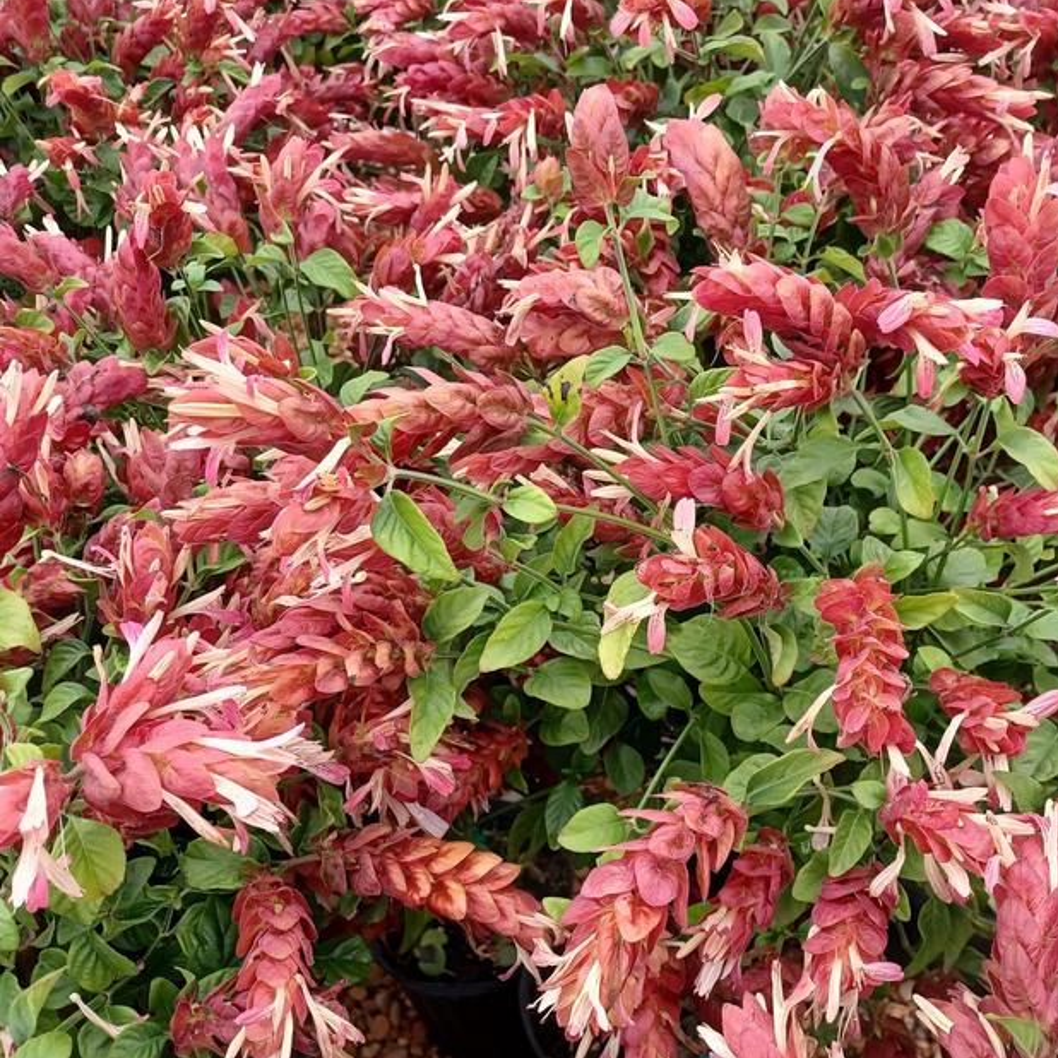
- What's the z-distance of the plant stem at pixel x=500, y=500 from the camera? (in inches)
- About 31.8 inches
- Looking at the green leaf at pixel x=778, y=778, how wide is it? (in inches)
- About 1.1 inches
- From the red bract at pixel x=635, y=930, how far is the plant stem at pixel x=500, y=500? (in inches)
- About 8.7 inches
